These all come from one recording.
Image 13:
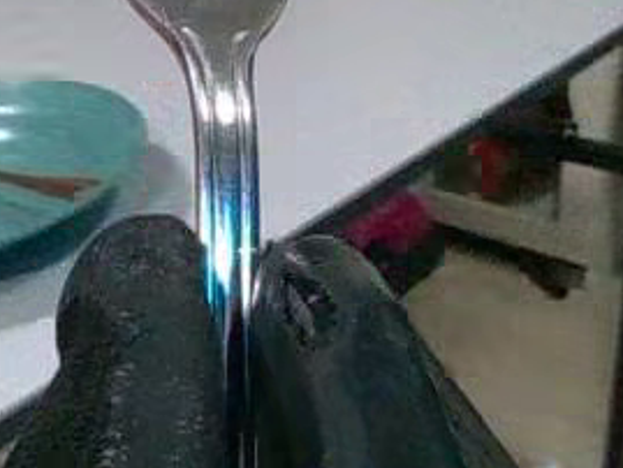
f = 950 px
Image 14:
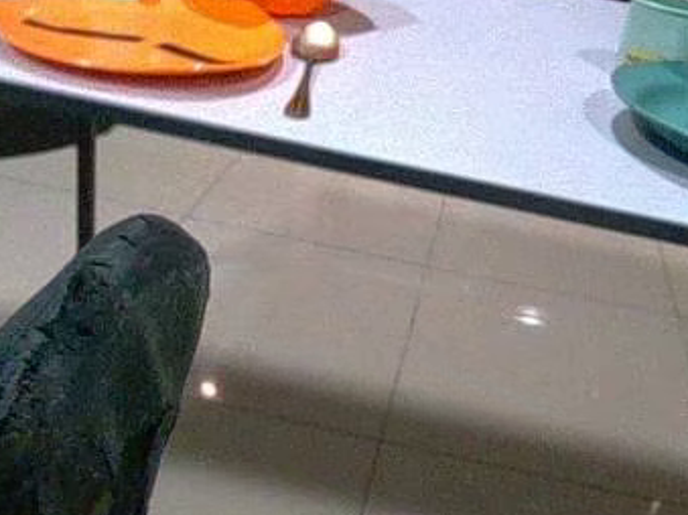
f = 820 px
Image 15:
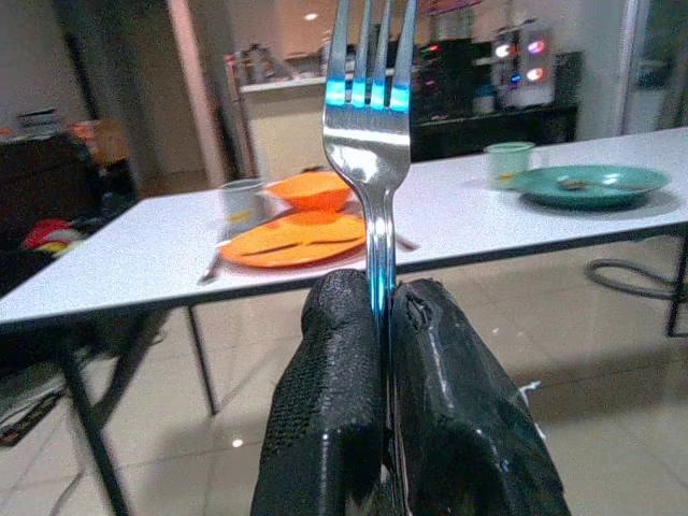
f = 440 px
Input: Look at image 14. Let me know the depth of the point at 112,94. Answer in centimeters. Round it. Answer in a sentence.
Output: Relative to the camera, the point at 112,94 sits at a depth of 52 centimetres.
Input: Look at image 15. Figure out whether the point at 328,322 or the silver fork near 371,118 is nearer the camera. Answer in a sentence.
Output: Of the silver fork near 371,118 and the point at 328,322, the camera is closer to the point at 328,322.
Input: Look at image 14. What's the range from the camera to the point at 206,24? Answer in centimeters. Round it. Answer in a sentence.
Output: The camera sees the point at 206,24 at a depth of 63 centimetres.
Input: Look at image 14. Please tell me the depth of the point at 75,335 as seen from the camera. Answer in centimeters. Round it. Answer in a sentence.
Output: The point at 75,335 is at a depth of 7 centimetres.
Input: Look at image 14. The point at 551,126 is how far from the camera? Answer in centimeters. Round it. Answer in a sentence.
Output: Along the camera's viewing axis, the point at 551,126 is 56 centimetres out.
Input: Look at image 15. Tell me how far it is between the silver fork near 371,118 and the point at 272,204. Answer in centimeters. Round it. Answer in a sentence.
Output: The vector from the silver fork near 371,118 to the point at 272,204 has a length of 63 centimetres.
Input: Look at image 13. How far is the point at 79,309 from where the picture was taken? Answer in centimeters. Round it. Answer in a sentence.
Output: The point at 79,309 is at a depth of 8 centimetres.
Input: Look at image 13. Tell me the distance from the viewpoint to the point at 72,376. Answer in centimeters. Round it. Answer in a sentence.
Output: The depth at the point at 72,376 is 7 centimetres.
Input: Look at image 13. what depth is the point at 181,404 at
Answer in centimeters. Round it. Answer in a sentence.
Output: The distance from the camera to the point at 181,404 is 7 centimetres.
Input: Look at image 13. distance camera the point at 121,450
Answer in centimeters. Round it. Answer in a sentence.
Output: Looking through the camera, the point at 121,450 is about 6 centimetres away.
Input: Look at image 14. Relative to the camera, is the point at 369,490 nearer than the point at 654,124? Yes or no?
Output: no
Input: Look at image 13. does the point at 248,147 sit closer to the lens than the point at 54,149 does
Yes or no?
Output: yes
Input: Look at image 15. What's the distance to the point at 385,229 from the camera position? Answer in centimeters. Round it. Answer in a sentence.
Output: The z-distance from the camera to the point at 385,229 is 11 centimetres.
